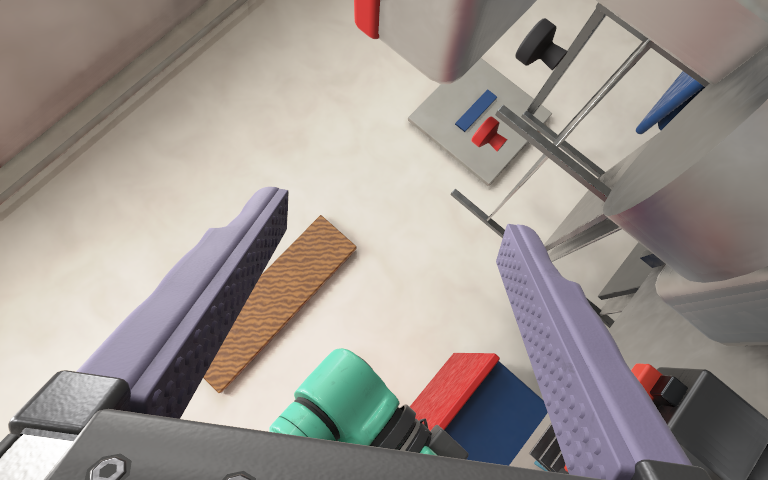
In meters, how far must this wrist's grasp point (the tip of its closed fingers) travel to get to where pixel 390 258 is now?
3.006

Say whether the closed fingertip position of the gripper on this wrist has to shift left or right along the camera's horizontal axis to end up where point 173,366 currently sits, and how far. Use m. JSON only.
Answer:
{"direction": "left", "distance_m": 0.044}

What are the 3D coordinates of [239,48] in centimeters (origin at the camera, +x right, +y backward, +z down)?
(-114.5, -352.6, -151.8)

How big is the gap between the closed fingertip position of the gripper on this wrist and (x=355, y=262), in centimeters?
299.6

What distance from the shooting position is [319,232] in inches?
122.46

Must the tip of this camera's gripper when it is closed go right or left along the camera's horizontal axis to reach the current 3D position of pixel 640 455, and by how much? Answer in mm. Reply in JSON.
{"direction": "right", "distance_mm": 41}

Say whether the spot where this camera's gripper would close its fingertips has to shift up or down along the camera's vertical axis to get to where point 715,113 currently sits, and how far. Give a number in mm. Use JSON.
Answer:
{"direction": "up", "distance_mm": 178}

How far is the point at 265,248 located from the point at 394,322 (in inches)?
117.24

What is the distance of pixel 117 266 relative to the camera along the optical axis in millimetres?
3066

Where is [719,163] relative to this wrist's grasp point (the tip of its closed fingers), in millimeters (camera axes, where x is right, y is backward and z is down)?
(404, -373, -88)

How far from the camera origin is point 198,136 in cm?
332.8

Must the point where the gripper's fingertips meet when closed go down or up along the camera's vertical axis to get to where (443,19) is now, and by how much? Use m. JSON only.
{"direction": "up", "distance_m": 0.351}

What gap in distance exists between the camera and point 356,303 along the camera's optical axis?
3082 millimetres

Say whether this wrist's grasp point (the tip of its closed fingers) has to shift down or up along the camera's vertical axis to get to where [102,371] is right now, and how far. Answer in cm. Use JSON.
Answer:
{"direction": "down", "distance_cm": 2.8}

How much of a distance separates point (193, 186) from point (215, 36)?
1.271m

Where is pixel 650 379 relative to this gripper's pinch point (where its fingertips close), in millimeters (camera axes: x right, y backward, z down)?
(387, -485, 210)

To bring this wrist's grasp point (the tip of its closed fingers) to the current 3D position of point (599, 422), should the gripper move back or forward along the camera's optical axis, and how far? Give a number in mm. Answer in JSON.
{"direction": "back", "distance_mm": 83}

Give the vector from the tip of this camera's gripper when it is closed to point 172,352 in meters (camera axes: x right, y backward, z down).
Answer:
(-0.044, 0.083, 0.027)

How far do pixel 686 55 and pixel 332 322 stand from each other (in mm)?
2585

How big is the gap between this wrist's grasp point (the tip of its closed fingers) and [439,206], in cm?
315.1
